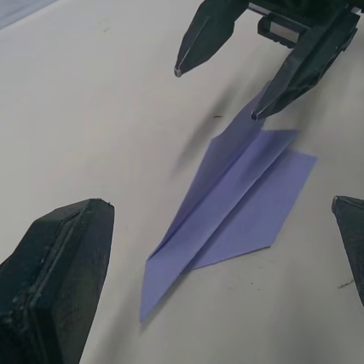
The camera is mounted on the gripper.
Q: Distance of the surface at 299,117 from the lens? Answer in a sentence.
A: It's 9.3 in away.
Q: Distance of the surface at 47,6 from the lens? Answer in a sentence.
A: It's 18.4 in away.
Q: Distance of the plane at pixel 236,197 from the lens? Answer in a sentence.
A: It's 7.9 in away.
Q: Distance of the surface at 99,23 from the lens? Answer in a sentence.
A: It's 15.9 in away.
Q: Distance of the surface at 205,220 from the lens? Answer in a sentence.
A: It's 7.6 in away.
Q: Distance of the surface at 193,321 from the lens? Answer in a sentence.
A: It's 6.4 in away.
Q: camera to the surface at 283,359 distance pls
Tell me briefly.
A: Around 5.6 in.
